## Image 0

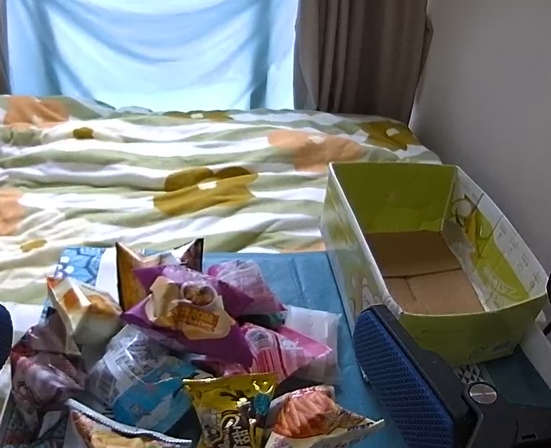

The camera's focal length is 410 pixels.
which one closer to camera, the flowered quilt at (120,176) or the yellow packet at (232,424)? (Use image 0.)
The yellow packet.
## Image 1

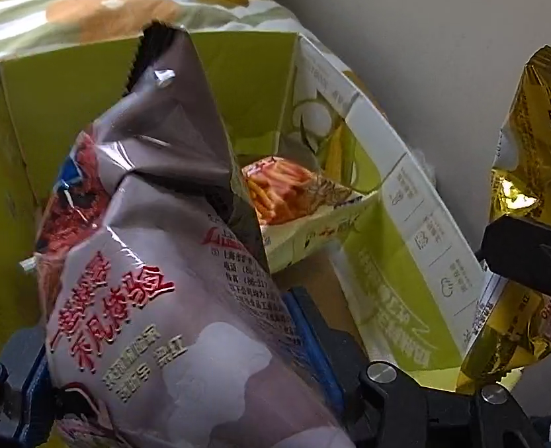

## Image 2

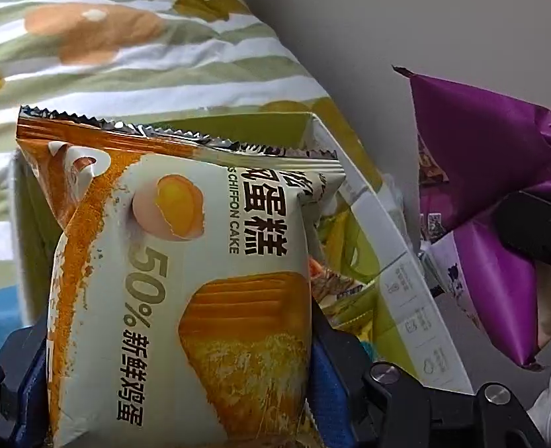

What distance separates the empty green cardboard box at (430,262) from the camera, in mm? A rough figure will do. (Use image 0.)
682 mm.
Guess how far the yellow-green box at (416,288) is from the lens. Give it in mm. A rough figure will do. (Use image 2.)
304 mm.
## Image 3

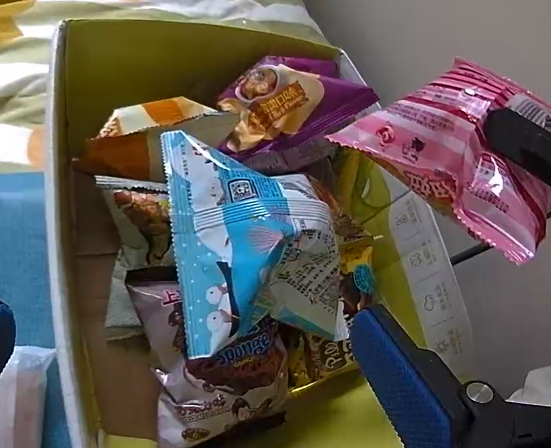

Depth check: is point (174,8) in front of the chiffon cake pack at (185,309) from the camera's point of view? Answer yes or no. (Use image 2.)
No.
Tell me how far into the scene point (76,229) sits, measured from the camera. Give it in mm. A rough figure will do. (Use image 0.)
937 mm.
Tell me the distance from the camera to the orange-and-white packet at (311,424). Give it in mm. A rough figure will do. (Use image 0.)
356 mm.
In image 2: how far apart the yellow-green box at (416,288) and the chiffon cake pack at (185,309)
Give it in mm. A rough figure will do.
257 mm.
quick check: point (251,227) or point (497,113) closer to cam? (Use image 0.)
Point (251,227).
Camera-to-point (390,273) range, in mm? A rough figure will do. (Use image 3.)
339 mm.
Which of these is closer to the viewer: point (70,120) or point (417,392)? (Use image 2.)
Point (417,392).
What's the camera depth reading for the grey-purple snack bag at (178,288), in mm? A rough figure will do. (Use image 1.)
75 mm.
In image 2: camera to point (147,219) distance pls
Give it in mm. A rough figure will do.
87 mm.
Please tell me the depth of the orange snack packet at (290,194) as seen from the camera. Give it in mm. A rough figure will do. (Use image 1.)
270 mm.
